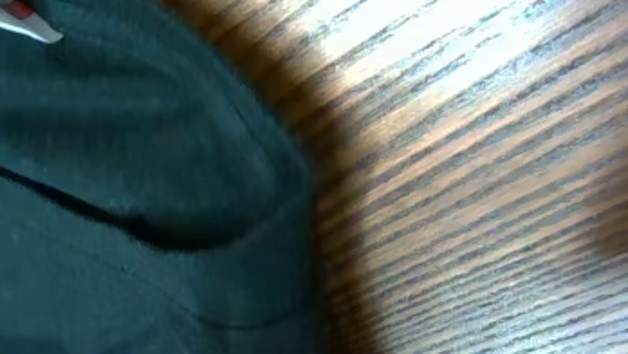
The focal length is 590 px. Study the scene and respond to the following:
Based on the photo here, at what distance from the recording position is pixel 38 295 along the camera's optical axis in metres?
0.17

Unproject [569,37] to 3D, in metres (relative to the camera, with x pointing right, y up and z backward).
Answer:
(0.045, 0.025, -0.104)

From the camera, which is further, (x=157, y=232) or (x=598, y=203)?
(x=157, y=232)

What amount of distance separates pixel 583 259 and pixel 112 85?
0.356ft

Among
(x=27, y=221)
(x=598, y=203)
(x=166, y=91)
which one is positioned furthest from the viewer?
(x=27, y=221)

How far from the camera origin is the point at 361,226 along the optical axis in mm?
133

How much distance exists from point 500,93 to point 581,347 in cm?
5.7

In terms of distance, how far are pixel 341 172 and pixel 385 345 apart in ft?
0.15

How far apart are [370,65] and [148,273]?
7.5 cm

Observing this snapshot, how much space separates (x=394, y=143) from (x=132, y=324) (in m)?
0.09

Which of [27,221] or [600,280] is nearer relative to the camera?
[600,280]

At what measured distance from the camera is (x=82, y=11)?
130mm

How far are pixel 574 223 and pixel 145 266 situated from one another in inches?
3.92

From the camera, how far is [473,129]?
116mm

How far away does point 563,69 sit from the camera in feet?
0.35

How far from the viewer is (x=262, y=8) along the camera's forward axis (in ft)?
0.41

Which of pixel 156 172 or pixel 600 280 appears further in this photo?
pixel 156 172

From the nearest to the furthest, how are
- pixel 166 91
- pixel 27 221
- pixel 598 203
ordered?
pixel 598 203, pixel 166 91, pixel 27 221

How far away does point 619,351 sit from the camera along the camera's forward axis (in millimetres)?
118

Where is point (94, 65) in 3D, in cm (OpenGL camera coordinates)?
(-5.0, 2.5, -13.5)

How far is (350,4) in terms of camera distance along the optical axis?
118 millimetres

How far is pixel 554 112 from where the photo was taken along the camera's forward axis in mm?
109

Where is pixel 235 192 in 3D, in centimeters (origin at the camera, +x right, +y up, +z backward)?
(-1.8, -0.4, -13.4)
